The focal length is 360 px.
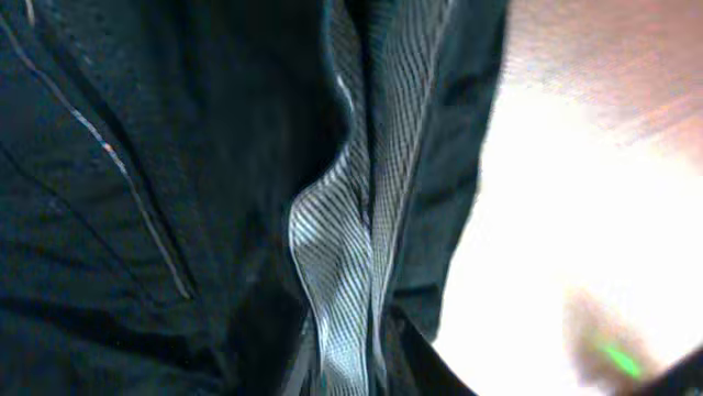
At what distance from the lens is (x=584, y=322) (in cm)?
30.3

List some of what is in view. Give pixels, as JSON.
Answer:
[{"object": "black garment", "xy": [166, 165]}]

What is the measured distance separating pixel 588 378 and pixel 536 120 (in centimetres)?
27.9

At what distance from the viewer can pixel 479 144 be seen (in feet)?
0.670

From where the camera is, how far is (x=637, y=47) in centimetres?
21.5

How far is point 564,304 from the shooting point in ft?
0.932

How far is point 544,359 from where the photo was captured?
30.3cm

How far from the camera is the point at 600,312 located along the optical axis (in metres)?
0.306

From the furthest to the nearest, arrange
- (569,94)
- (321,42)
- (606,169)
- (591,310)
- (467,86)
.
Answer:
(591,310) > (606,169) > (569,94) > (467,86) > (321,42)

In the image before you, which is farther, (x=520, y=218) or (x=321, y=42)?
(x=520, y=218)

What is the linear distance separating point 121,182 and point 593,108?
279 millimetres

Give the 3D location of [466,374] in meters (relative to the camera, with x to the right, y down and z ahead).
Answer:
(0.088, 0.137, 0.276)

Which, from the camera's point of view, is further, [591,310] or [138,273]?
[591,310]

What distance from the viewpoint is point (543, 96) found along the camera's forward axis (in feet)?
0.676

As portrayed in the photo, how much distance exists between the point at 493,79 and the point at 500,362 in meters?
0.221

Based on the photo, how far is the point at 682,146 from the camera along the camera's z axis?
10.26 inches

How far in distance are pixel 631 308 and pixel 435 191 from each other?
255 mm

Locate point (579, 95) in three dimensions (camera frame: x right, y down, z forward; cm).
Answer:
(13.7, -6.3, 21.4)
